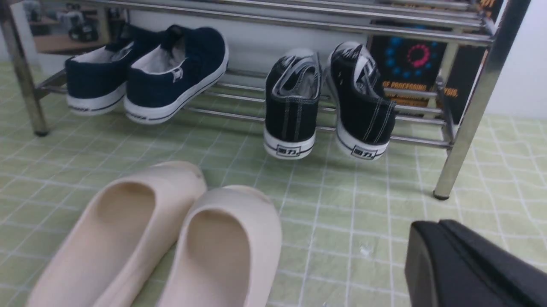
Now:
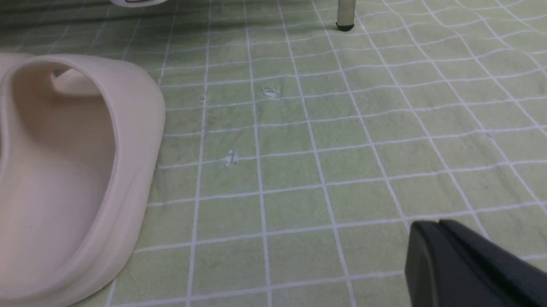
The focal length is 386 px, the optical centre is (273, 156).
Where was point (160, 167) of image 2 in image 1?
[269, 302]
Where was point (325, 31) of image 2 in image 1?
[422, 196]
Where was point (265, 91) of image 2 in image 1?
[360, 247]
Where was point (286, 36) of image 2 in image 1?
[387, 191]
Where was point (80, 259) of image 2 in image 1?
out of view
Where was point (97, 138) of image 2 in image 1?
[231, 263]
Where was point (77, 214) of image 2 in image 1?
out of view
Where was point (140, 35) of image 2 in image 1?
[270, 158]
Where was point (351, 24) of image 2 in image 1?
[447, 196]
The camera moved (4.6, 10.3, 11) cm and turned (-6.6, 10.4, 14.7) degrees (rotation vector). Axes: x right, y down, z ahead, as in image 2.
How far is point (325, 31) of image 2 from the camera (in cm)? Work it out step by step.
Same point in image 1: (422, 196)
Lens distortion: small
Corrected for the turn = (422, 196) rotated by (6.6, -10.4, -14.7) degrees = (346, 122)
Parallax in y = 122 − 31 = 91 px
Pixels from centre = 122 − 156 = -34 px
Depth = (focal length × move down − pixels from centre × move ahead) ÷ parallax = (386 × 10.3 − (-34) × 11) ÷ 91 = (3975.8 − (-374)) ÷ 91 = 4349.8 ÷ 91 = 47.8 cm
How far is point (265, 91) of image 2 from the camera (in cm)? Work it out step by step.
Same point in image 1: (360, 247)
Lens distortion: small
Corrected for the turn = (360, 247) rotated by (6.6, -10.4, -14.7) degrees = (302, 185)
Parallax in y = 185 − 91 = 94 px
Pixels from centre = 185 − 156 = 29 px
Depth = (focal length × move down − pixels from centre × move ahead) ÷ parallax = (386 × 10.3 − 29 × 11) ÷ 94 = (3975.8 − 319) ÷ 94 = 3656.8 ÷ 94 = 38.9 cm
